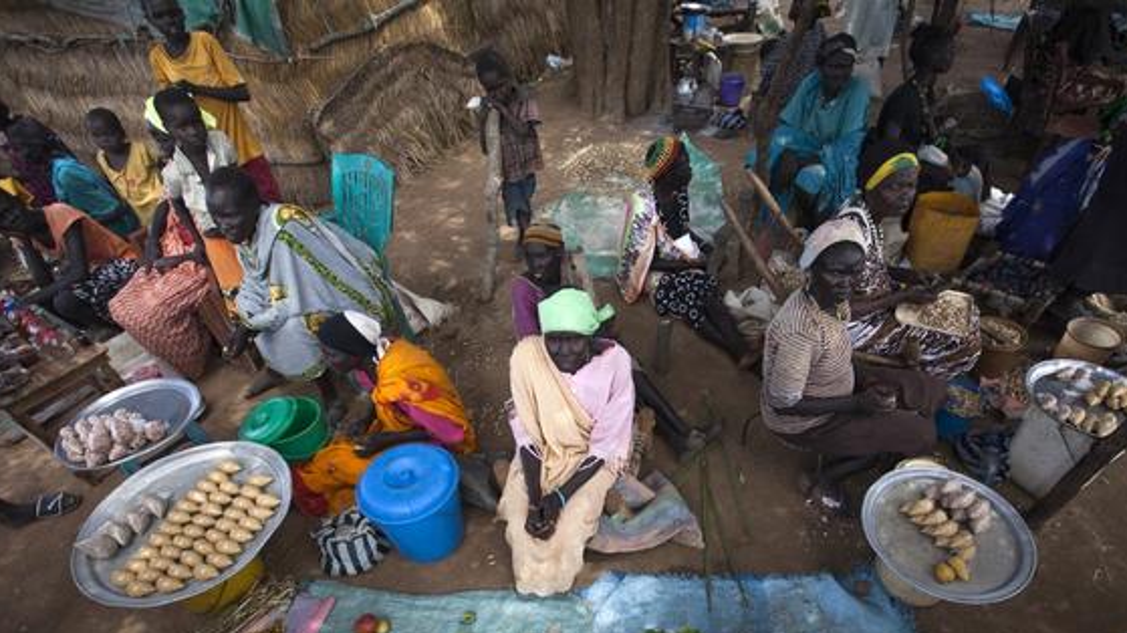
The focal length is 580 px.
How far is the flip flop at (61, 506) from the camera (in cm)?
398.0
